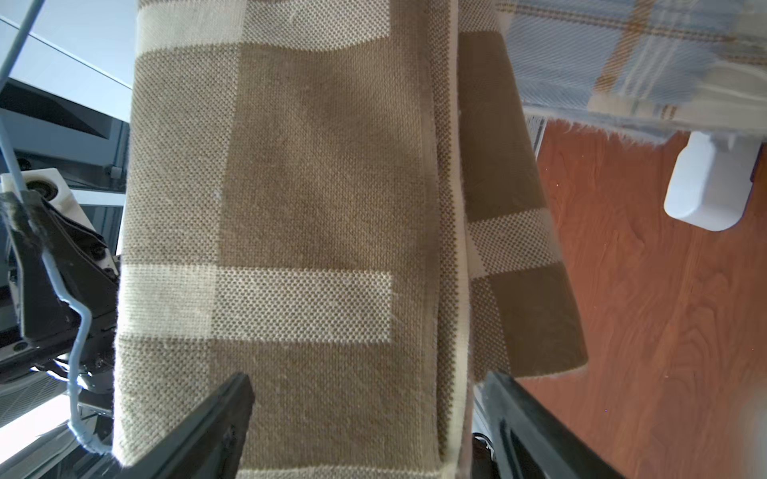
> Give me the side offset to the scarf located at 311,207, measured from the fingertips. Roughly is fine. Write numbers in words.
three centimetres to the left
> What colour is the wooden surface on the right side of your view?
The wooden surface is reddish-brown.
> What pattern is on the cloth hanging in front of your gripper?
It has a checked pattern of large blocks and wide bands.
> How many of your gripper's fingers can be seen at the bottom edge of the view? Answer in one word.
Two
